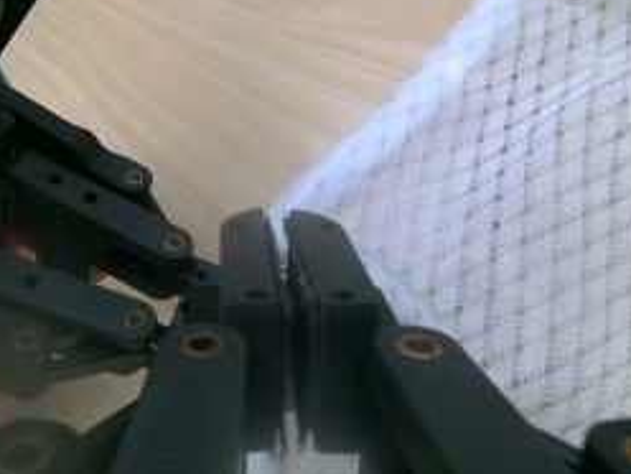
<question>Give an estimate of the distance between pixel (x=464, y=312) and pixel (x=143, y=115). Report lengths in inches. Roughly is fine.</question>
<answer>7 in</answer>
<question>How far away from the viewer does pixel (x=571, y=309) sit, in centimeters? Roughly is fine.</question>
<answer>15 cm</answer>
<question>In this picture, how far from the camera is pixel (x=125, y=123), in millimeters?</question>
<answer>259 mm</answer>
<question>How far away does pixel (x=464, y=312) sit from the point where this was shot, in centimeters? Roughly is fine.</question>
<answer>16 cm</answer>
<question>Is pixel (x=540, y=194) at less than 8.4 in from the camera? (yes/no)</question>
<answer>yes</answer>
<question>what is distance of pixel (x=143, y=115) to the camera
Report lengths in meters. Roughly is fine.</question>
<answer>0.25 m</answer>
